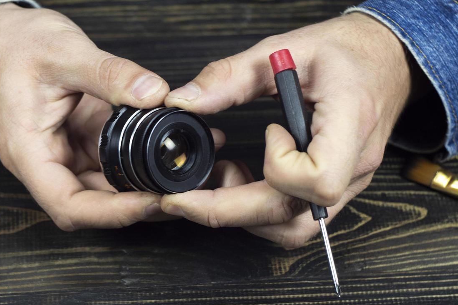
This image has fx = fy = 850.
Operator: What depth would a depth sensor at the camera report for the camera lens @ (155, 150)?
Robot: 44 centimetres
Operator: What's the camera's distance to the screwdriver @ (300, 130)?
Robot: 43 centimetres
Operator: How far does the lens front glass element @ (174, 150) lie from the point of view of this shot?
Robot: 46 centimetres
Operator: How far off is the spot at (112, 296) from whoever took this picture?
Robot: 48 centimetres
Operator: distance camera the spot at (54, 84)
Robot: 48 centimetres
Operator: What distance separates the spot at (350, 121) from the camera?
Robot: 43 centimetres
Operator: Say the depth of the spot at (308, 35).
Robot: 47 centimetres
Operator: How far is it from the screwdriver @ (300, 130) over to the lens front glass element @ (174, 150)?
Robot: 7 centimetres
